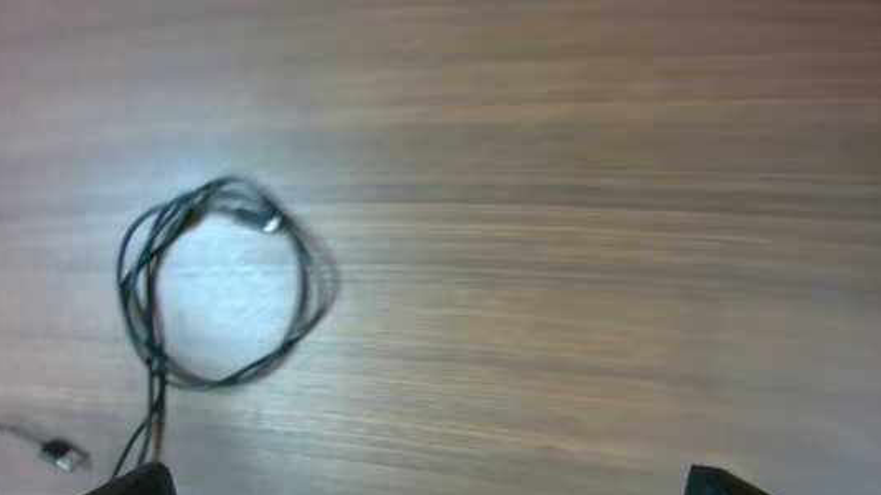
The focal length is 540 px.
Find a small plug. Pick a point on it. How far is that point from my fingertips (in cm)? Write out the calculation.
Where the fingertips would meet: pixel (435, 492), depth ≈ 9.5 cm
Small plug: pixel (58, 451), depth ≈ 38.2 cm
Forward = object depth − fingertip depth = 38.2 − 9.5 = 28.7 cm
Right of the fingertips ≈ -27.3 cm
Down from the fingertips ≈ 7.7 cm
Total distance = √(forward² + right² + down²) = √(28.7² + (-27.3)² + 7.7²) = 40.4 cm
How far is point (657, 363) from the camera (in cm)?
30.9
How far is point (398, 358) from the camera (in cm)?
34.1
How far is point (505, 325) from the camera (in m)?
0.328
